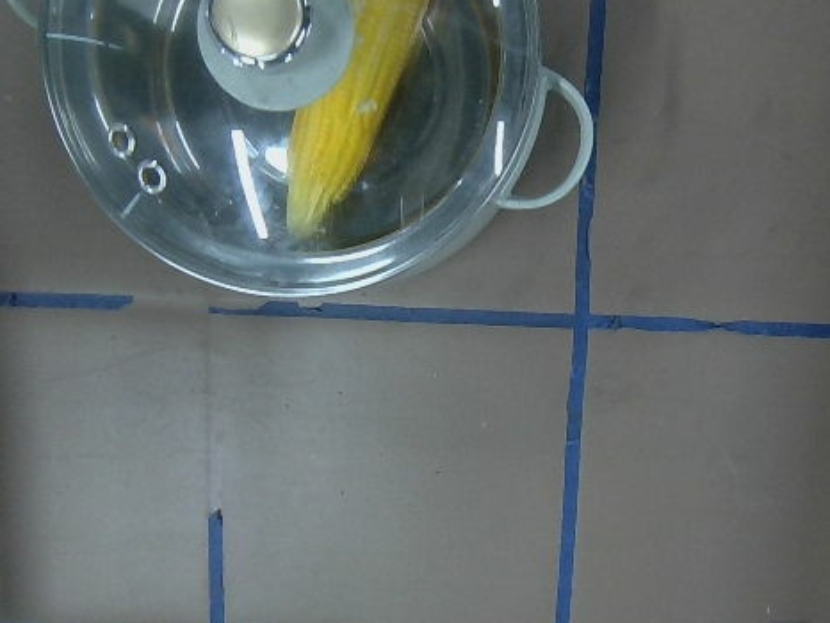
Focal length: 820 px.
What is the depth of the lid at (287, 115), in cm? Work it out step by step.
Physical size ~ 23.2 cm
Opposite edges: (54, 115), (531, 115)
Size in pixels = 531 - 54 = 477 px
Depth = focal length * physical size / size in pixels = 820 * 23.2 / 477 = 39.9 cm
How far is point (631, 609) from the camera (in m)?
0.583
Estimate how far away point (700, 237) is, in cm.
54.4
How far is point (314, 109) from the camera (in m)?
0.438
